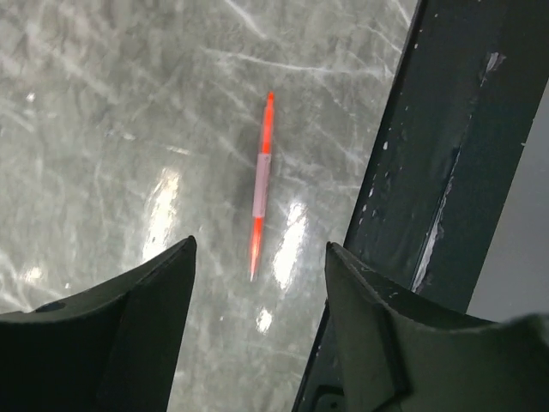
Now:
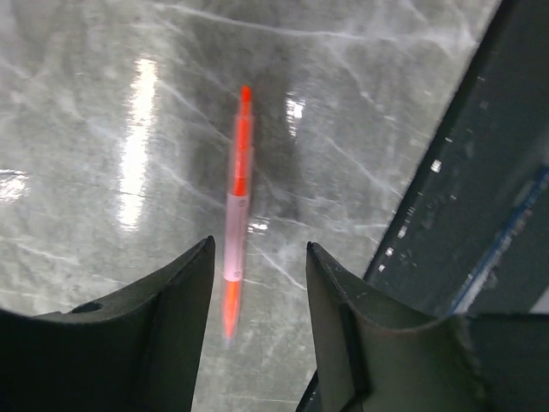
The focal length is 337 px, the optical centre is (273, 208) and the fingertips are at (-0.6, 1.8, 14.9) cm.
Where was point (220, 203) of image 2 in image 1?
[253, 165]
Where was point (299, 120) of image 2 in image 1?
[300, 114]
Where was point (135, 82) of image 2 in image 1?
[212, 90]
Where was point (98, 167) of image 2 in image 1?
[184, 138]
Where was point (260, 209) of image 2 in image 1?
[277, 170]
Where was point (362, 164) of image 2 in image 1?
[339, 142]
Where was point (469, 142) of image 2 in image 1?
[403, 130]
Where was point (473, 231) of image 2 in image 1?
[421, 197]
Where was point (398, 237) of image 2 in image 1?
[369, 197]
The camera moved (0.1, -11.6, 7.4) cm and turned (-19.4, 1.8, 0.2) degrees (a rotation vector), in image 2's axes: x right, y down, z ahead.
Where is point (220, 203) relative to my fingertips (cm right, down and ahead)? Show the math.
Same point in image 1: (253, 165)
Lens distortion: small
Without the rotation = (253, 165) rotated by (19.4, -1.8, -0.2) degrees = (239, 39)
Shift in y = 39 - 203 = -164 px
Pixels from centre = 39 - 208 = -169 px
Depth = (focal length * move down - pixels from centre * move ahead) / shift = (337 * (-11.6) - (-169) * 7.4) / (-164) = (-3909.2 - (-1250.6)) / (-164) = -2658.6 / (-164) = 16.2 cm
Right of the camera = (x - centre x) * depth / focal length = (220 - 273) * 16.2 / 337 = -2.5 cm
Down from the camera = (y - centre y) * depth / focal length = (203 - 208) * 16.2 / 337 = -0.2 cm
From the fingertips = (right, down, depth) - fingertips = (-2.5, -0.2, 16.2) - (-0.6, 1.8, 14.9) = (-1.9, -2.0, 1.3) cm
Is that point where the fingertips would close? no
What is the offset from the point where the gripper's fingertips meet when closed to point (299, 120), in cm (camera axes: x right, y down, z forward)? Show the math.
Same point in image 1: (300, 114)
Lens distortion: small
Without the rotation = (300, 114) rotated by (19.4, -1.8, -0.2) degrees = (292, -28)
Shift in y = -28 - 120 = -148 px
Pixels from centre = -28 - 208 = -236 px
Depth = (focal length * move down - pixels from centre * move ahead) / shift = (337 * (-11.6) - (-236) * 7.4) / (-148) = (-3909.2 - (-1746.4)) / (-148) = -2162.8 / (-148) = 14.6 cm
Right of the camera = (x - centre x) * depth / focal length = (299 - 273) * 14.6 / 337 = 1.1 cm
Down from the camera = (y - centre y) * depth / focal length = (120 - 208) * 14.6 / 337 = -3.8 cm
From the fingertips = (right, down, depth) - fingertips = (1.1, -3.8, 14.6) - (-0.6, 1.8, 14.9) = (1.7, -5.6, -0.3) cm
Is that point where the fingertips would close? no
